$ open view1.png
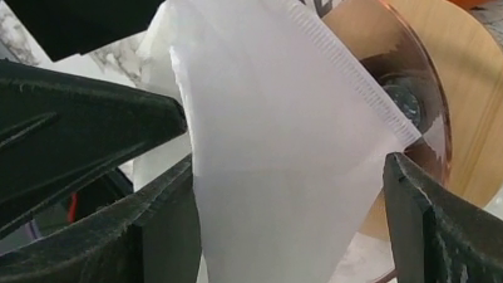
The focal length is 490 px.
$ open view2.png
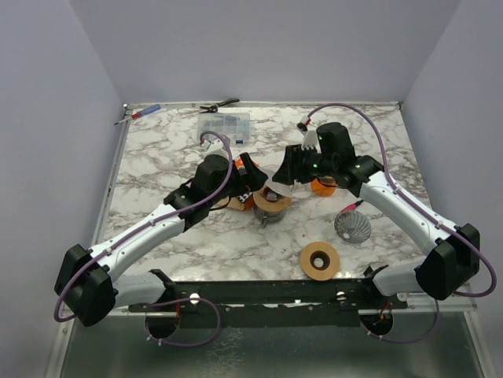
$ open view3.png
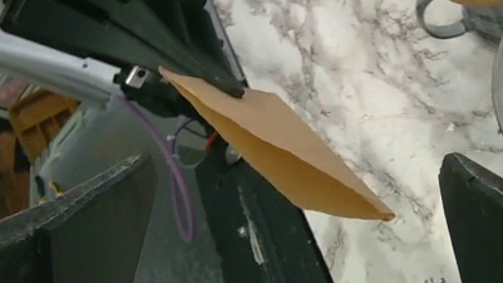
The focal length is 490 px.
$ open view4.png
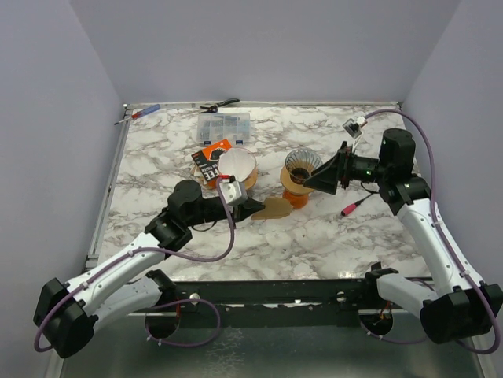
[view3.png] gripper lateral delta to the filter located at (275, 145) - Left: 12 mm
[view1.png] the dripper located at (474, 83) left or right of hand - Right
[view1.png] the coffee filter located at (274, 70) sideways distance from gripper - Left: 7 mm
